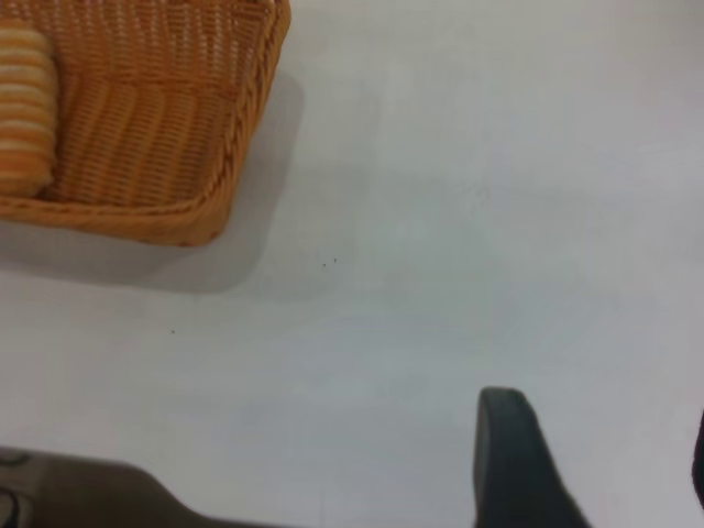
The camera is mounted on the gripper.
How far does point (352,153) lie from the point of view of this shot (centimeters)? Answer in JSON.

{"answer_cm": 49.9}

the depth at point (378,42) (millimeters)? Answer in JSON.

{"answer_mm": 544}

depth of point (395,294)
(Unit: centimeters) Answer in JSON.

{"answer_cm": 45.1}

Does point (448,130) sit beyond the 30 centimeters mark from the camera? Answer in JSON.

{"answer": true}

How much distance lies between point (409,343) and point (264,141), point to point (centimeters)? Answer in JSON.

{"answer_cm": 19.0}

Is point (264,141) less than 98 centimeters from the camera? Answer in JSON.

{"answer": true}

